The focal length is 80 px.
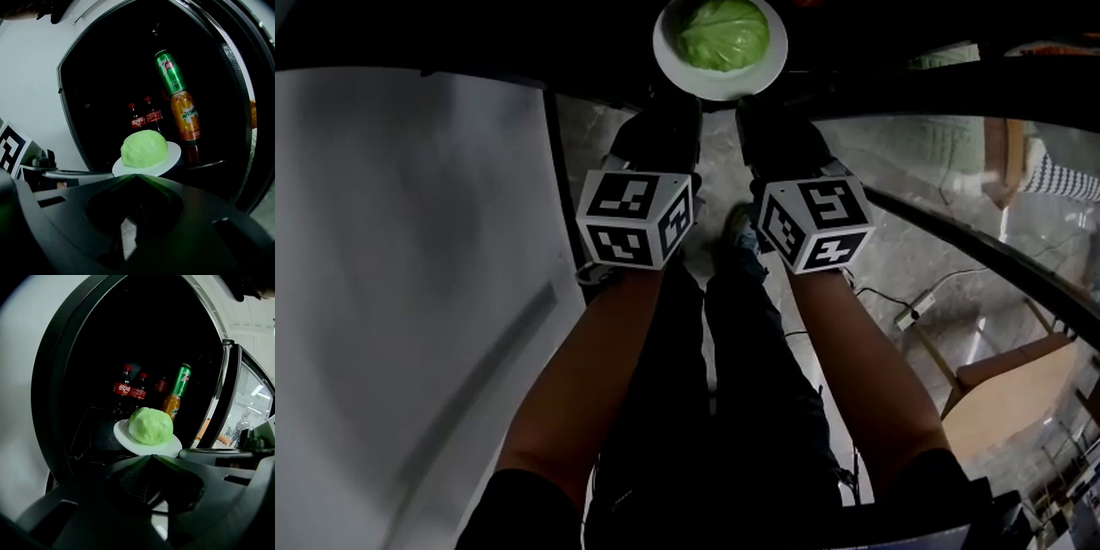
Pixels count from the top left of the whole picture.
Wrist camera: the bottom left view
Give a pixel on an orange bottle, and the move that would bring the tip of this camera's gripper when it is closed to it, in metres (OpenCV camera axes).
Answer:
[172,405], offset (0.091, -0.078, 0.141)

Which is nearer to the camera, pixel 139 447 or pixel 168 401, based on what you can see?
pixel 139 447

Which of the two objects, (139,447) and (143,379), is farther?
(143,379)

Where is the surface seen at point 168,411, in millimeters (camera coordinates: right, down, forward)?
(100, -3, 254)

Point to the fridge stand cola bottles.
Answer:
(122, 388)

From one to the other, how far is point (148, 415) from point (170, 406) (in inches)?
5.32

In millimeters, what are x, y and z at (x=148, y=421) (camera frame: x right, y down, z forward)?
(19, 17, 143)

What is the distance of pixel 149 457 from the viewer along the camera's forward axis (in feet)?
0.31

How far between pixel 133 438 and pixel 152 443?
37 mm

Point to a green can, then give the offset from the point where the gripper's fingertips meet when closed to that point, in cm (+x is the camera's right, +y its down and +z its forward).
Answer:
(181, 380), offset (11.8, -16.1, 12.4)

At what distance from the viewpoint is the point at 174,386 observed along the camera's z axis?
0.802 feet

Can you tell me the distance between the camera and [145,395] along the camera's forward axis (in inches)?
11.66

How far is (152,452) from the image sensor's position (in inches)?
5.26

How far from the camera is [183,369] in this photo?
0.22m

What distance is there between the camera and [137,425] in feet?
0.48

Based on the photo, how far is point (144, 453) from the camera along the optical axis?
13.2cm

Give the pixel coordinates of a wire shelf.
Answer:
[92,436]

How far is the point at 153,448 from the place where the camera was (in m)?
0.14

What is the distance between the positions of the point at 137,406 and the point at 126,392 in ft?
0.23

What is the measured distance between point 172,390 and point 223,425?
0.21 meters

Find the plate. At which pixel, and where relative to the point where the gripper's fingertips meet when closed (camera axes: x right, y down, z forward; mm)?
(124, 437), offset (-47, -7, 42)

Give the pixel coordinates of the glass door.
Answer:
(229, 398)
